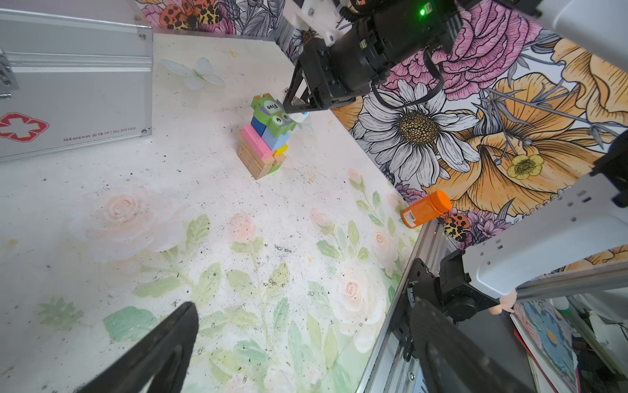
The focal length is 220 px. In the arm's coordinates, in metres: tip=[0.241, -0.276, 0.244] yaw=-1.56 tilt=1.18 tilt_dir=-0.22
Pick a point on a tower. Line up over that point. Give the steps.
Tower: at (267, 135)
Going straight down, the gripper lands at: (206, 352)
Error right in the picture ~ 0.012 m
Error up in the picture ~ 0.276 m
Picture right, in the arm's axes = (cos(yaw), sin(yaw)) = (cos(-1.56), sin(-1.56)) = (0.011, -1.000)
Picture up, in the arm's axes = (-sin(yaw), cos(yaw)) = (1.000, 0.011)
Move = error right * picture right + error up * picture up = 0.012 * (0.011, -1.000) + 0.276 * (1.000, 0.011) = (0.276, -0.009) m
Goal = tip + move = (0.241, -0.276) + (0.276, -0.009) = (0.517, -0.285) m
Distance to move = sqrt(0.276**2 + (-0.009)**2) = 0.276 m
Already lined up (within 0.02 m)? 0.276 >= 0.02, so no
